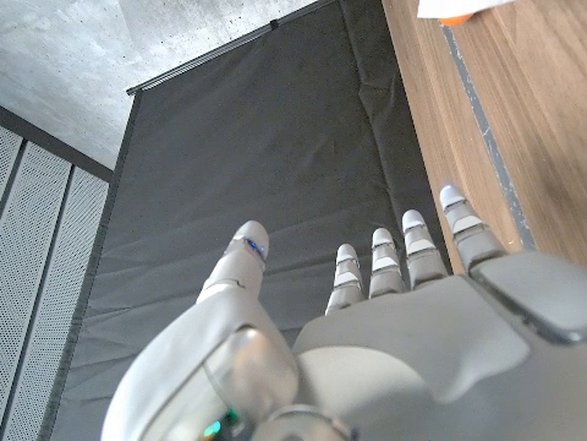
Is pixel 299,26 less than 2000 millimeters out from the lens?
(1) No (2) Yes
(2) Yes
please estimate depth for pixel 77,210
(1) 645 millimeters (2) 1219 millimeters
(2) 1219 millimeters
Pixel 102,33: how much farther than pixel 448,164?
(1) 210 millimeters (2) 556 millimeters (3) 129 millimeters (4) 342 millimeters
(2) 556 millimeters
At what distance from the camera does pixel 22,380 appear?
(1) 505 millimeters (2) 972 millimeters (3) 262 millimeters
(2) 972 millimeters
